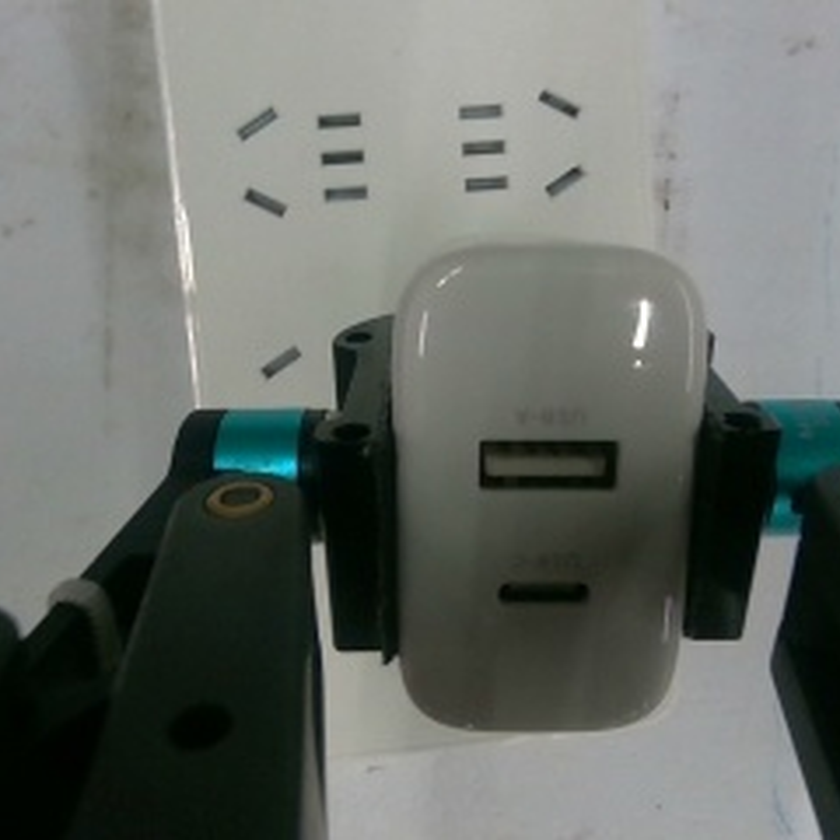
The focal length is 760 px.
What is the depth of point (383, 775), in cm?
17.7
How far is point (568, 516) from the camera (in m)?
0.090
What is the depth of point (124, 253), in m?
0.160
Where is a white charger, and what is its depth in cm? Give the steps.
Pixel: (551, 341)
Opposite edges: (549, 246), (549, 729)
Size in pixels = 729 - 246 = 483 px
Real size: about 6.0 cm
Depth = focal length * real size / size in pixels = 760 * 6.0 / 483 = 9.4 cm
